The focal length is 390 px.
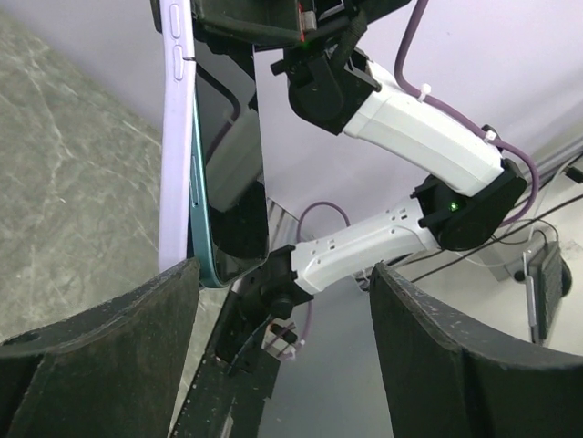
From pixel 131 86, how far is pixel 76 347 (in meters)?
0.795

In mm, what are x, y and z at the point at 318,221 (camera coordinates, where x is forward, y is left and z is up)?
(891, -62, -5)

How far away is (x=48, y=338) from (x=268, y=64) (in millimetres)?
678

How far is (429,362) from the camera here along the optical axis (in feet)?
0.257

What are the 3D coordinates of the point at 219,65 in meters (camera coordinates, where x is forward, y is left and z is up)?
(0.171, 0.031, 0.066)

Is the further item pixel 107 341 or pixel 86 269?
pixel 86 269

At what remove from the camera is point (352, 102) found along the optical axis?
0.332 m

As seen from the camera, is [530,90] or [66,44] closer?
[530,90]

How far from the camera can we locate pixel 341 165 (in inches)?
31.21

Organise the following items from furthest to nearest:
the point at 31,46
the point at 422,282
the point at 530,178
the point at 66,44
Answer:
the point at 422,282, the point at 66,44, the point at 31,46, the point at 530,178

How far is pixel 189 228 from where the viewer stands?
5.62 inches

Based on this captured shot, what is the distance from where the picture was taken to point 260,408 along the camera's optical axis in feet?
1.884

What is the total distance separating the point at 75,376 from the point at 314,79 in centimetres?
28.5

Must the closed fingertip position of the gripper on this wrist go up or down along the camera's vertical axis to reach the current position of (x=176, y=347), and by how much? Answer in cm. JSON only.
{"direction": "down", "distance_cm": 2.1}

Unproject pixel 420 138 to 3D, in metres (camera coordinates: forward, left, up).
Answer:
(0.371, -0.123, 0.077)

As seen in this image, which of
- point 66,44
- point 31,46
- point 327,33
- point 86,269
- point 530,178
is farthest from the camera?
point 66,44

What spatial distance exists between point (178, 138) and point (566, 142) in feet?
2.458

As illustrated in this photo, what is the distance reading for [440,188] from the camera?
1.534 ft

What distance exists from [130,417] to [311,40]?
0.281 metres

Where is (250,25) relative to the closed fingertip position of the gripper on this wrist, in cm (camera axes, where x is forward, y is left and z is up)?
(1.9, 1.5, 10.1)

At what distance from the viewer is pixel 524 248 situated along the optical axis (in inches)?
30.03

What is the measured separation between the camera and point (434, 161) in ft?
1.285

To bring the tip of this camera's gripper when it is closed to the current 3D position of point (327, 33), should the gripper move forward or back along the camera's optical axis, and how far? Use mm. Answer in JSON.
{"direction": "forward", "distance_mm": 144}

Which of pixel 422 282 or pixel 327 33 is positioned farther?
pixel 422 282

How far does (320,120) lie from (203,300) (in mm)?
389

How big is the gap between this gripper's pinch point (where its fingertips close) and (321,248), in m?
0.398

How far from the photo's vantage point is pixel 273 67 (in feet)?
1.047
